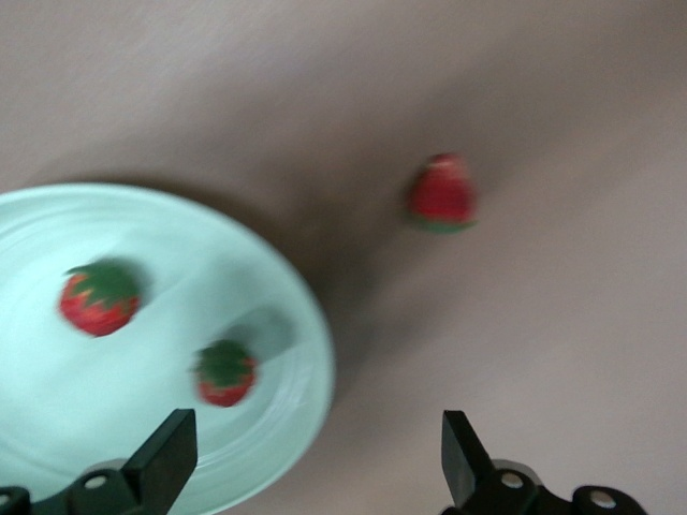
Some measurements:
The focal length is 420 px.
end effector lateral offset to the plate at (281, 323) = Left by 0.9 in.
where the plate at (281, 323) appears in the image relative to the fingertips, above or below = Above.
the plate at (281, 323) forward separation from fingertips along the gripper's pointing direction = 2.1 in.
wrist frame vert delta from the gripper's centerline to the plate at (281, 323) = Up by 1.0 in.
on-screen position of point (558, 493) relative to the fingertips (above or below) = Below.
